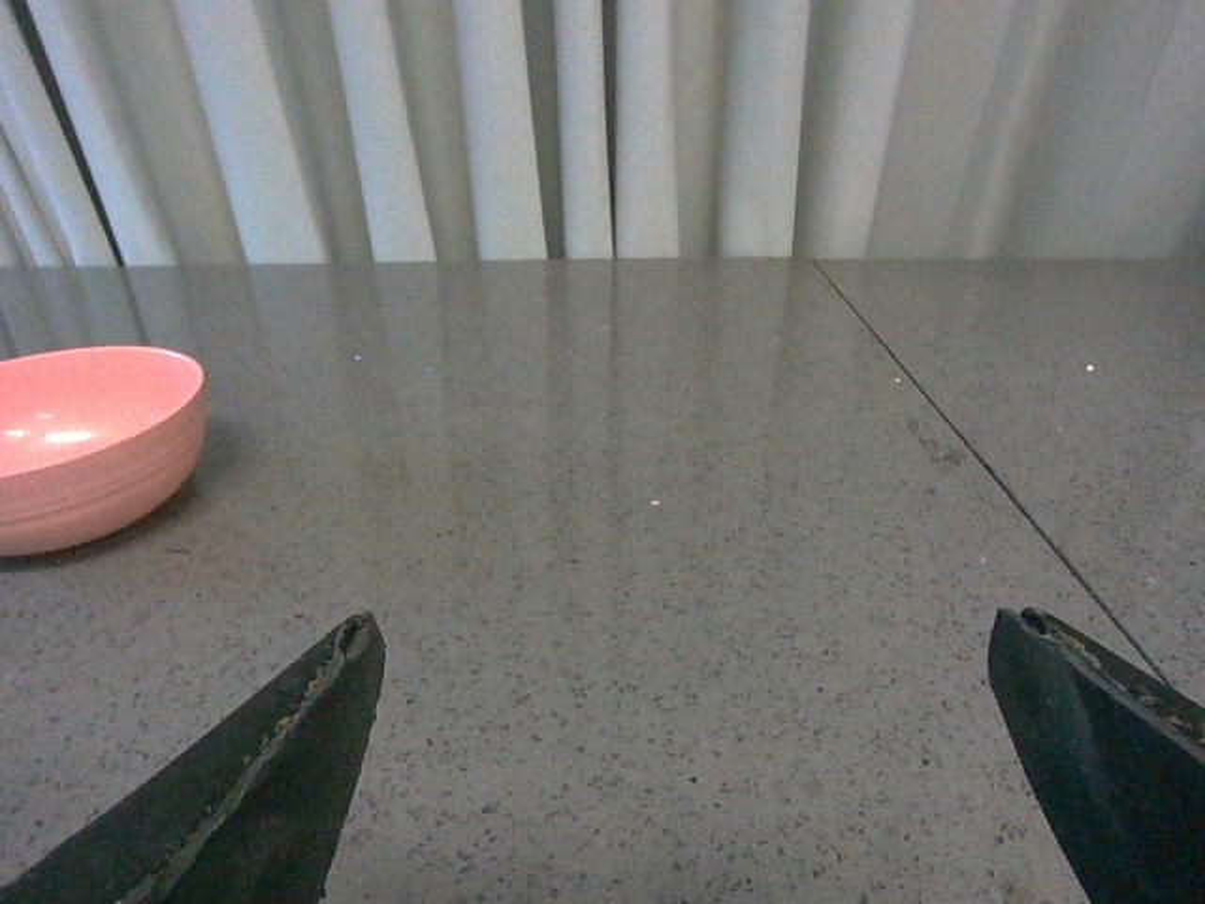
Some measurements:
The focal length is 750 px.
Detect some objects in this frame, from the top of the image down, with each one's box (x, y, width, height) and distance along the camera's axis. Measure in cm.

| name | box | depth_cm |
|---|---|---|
| white curtain | [0, 0, 1205, 266] | 64.9 |
| pink bowl | [0, 347, 205, 209] | 37.3 |

